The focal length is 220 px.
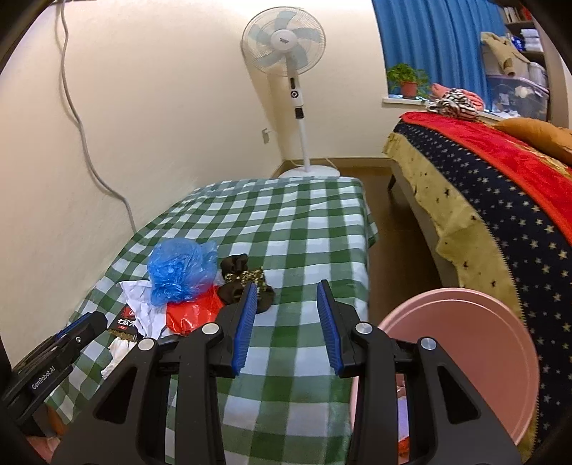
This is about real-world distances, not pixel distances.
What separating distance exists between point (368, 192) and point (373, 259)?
534 mm

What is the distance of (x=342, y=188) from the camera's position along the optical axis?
44.9 centimetres

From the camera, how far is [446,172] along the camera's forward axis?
40.5 centimetres

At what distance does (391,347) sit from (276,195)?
1.443 ft

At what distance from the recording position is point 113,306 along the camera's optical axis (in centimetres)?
26.2

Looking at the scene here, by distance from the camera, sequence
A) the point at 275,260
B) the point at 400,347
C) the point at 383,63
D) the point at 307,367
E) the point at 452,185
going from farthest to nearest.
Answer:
the point at 383,63 > the point at 452,185 > the point at 275,260 > the point at 307,367 > the point at 400,347

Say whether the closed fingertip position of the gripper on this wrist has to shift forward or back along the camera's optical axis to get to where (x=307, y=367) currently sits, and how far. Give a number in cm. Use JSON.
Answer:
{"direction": "forward", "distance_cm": 4.3}

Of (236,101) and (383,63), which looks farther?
(383,63)

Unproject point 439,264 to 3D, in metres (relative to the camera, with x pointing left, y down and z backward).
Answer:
(-0.391, 0.074, -0.457)

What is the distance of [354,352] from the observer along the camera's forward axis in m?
0.068

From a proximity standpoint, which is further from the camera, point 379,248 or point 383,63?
point 383,63

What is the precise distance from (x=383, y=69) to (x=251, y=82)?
0.847 m

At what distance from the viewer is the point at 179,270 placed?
21.9cm

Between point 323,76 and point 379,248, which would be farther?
point 323,76

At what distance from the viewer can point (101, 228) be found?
1.099 ft

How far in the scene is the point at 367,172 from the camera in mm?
1404

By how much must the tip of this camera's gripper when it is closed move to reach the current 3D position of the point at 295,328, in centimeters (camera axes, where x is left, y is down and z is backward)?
(-0.9, 5.9, -8.2)

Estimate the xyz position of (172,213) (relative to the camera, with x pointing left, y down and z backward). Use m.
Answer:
(0.289, -0.056, -0.510)

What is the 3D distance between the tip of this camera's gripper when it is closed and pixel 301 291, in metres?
0.126

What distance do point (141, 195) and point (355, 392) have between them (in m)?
0.553

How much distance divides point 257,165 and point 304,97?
0.598 metres

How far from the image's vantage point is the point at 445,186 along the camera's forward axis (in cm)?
41.5

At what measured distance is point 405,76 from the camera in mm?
1107

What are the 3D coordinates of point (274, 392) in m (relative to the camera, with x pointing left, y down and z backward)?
(0.010, 0.139, -0.158)

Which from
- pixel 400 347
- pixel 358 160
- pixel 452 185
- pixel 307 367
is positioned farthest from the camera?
pixel 358 160

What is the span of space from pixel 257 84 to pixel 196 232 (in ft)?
3.544

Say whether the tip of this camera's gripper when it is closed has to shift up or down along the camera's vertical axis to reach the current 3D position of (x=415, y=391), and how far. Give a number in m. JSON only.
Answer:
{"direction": "down", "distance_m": 0.017}
